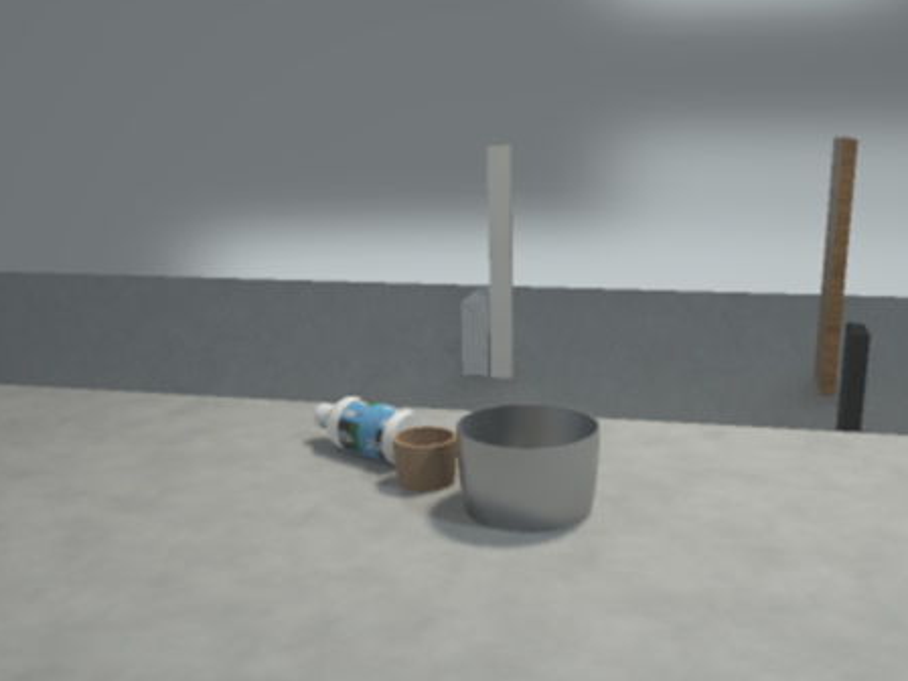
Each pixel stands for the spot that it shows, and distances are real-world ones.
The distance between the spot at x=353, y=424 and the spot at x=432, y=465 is 14.0 centimeters.
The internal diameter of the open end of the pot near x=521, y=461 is 14.2 centimeters.
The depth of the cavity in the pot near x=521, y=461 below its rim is 8.6 centimeters.
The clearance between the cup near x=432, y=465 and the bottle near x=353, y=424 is 1.2 centimeters.
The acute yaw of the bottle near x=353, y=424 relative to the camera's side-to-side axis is 41 degrees.
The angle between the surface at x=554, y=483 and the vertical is 3 degrees.
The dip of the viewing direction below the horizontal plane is 14 degrees.
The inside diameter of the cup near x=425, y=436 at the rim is 6.3 centimeters.
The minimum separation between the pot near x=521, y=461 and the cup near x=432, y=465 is 2.4 centimeters.
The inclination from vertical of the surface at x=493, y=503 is 6 degrees.
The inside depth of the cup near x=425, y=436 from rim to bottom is 5.1 centimeters.
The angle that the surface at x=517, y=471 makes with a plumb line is 2 degrees.
